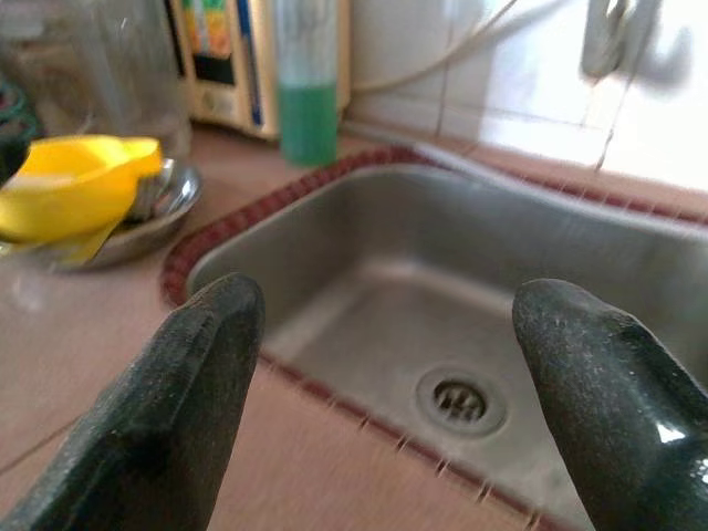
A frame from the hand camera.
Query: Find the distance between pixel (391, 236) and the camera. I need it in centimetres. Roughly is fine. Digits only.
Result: 52
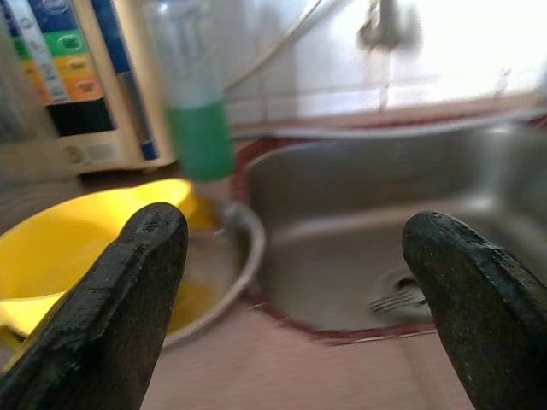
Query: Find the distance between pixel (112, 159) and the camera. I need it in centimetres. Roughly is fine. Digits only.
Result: 35
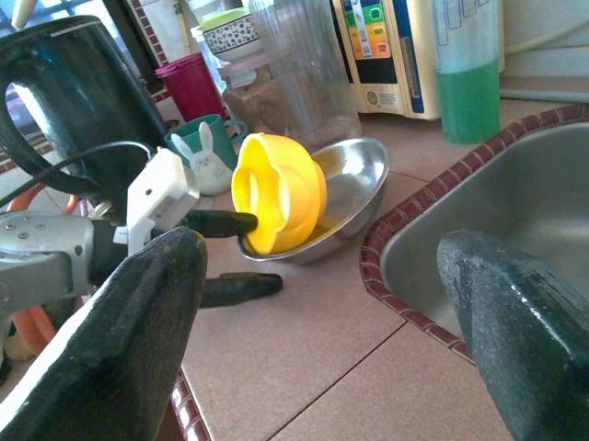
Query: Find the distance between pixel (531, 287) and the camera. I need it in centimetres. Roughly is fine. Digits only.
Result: 7
